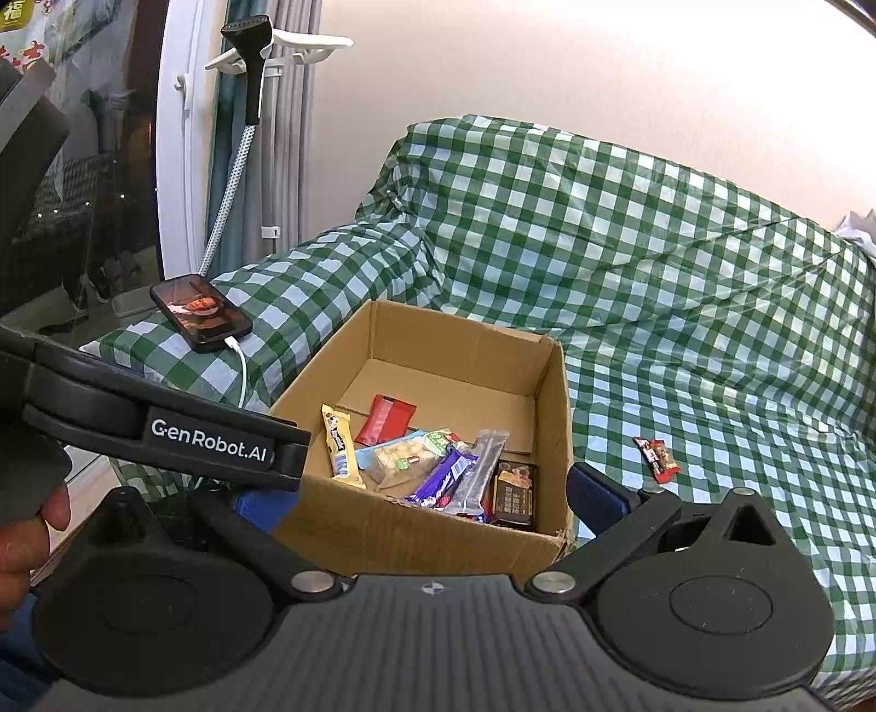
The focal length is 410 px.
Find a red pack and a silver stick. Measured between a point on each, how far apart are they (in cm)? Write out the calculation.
Red pack: pixel (385, 419), depth ≈ 50.7 cm
Silver stick: pixel (479, 474), depth ≈ 43.7 cm
Difference across the image ≈ 12.3 cm
Depth difference = 50.7 − 43.7 = 7.0 cm
Straight-line distance = √(difference across the image² + depth difference²) = √(12.3² + 7.0²) = 14.2 cm
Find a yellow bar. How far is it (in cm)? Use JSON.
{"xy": [343, 447], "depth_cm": 43.3}
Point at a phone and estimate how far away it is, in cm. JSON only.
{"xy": [200, 321], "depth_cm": 39.8}
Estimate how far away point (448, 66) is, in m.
0.838
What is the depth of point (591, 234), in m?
0.758
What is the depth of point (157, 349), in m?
0.355
